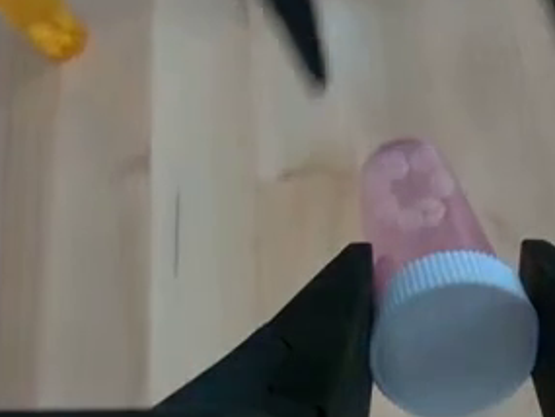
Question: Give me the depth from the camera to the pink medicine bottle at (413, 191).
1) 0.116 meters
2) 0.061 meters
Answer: 1)

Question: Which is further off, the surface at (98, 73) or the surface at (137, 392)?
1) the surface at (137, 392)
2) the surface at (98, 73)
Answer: 2)

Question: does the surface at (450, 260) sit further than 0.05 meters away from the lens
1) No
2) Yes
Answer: 2)

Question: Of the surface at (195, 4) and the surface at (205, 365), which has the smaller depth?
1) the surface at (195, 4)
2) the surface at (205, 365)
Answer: 2)

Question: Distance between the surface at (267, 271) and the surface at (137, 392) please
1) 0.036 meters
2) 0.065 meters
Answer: 2)

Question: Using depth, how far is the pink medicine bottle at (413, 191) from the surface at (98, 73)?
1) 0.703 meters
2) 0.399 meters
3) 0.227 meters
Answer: 3)

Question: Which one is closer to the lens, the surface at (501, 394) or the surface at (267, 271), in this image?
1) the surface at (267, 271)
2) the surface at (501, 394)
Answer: 2)

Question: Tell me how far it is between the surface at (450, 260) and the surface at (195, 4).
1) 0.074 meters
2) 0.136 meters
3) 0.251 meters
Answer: 3)

